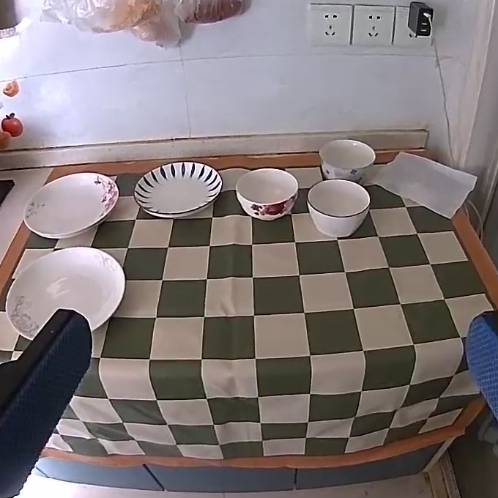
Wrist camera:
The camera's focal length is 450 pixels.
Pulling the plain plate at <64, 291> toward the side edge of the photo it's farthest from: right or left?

Right

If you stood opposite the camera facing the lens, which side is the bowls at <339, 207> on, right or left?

Left

